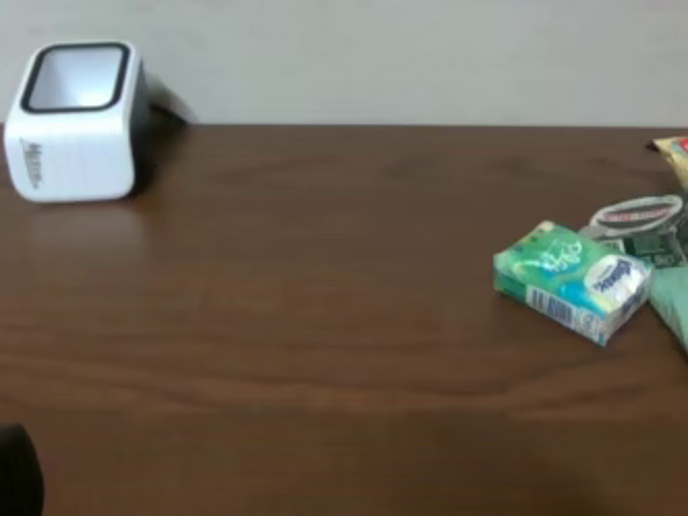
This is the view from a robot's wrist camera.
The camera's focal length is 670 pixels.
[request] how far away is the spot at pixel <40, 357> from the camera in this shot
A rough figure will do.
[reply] 0.36 m
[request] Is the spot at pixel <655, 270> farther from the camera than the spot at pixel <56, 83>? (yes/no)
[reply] no
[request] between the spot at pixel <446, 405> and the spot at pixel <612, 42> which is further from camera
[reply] the spot at pixel <612, 42>
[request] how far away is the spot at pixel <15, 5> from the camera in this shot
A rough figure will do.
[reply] 0.55 m
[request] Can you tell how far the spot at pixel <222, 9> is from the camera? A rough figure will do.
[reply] 0.54 m
